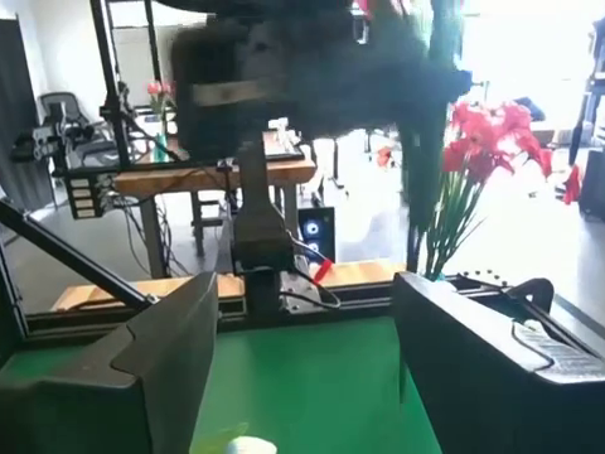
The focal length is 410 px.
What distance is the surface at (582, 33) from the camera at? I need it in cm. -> 358 centimetres
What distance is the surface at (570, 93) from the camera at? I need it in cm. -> 382 centimetres
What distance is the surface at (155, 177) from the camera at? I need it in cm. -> 159 centimetres
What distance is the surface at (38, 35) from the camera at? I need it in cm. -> 346 centimetres
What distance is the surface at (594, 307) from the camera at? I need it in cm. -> 221 centimetres
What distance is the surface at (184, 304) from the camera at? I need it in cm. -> 8 centimetres
